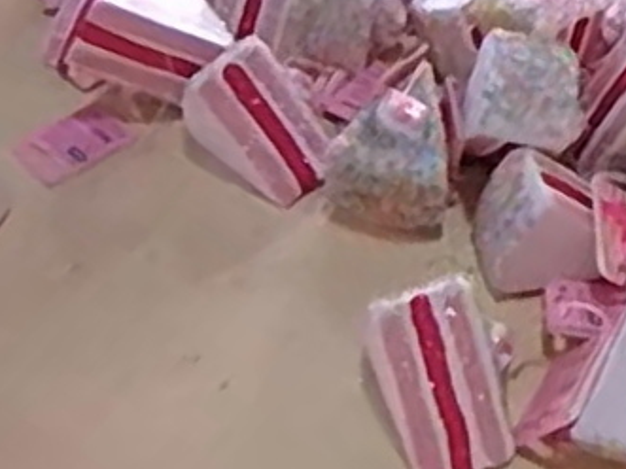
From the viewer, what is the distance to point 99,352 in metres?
0.600

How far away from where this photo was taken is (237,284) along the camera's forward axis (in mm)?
639

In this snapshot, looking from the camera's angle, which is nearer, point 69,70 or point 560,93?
point 560,93

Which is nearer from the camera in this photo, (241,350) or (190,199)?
(241,350)

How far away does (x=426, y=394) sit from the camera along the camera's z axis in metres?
0.543

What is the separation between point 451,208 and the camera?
66.4 centimetres

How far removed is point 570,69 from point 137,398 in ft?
0.932

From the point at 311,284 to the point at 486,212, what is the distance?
10.3 centimetres

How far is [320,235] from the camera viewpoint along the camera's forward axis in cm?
66.1

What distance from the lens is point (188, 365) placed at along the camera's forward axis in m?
0.600

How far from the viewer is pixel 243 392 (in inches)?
23.23

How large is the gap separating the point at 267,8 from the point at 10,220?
207 mm

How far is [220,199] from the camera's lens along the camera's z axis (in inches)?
26.77

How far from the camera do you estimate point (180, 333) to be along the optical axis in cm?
61.4

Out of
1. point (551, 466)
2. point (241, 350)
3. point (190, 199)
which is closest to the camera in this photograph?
point (551, 466)

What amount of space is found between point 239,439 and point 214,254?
0.402 feet

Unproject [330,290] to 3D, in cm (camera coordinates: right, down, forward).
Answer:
(1.0, 3.0, 63.4)

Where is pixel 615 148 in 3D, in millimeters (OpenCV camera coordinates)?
(168, -47, 634)

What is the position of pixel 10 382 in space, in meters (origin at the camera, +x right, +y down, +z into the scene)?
(-0.142, 0.070, 0.581)

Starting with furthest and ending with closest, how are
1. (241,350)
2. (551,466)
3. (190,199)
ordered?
(190,199)
(241,350)
(551,466)

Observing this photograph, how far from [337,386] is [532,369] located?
100 millimetres

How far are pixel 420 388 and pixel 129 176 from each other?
0.775ft

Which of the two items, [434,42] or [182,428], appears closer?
[182,428]
